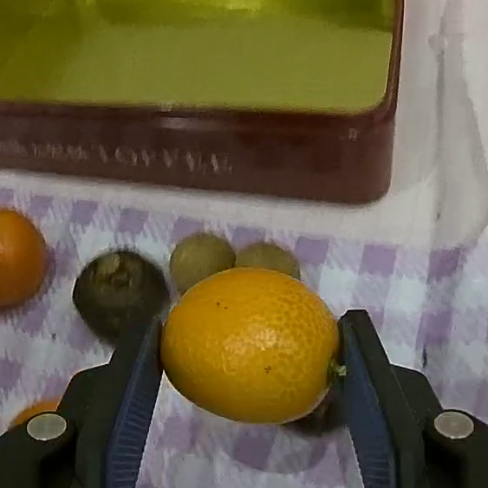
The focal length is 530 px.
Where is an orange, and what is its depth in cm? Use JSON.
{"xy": [248, 348], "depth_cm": 10.0}
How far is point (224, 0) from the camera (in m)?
0.306
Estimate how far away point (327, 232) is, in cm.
20.5
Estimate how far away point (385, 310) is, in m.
0.182
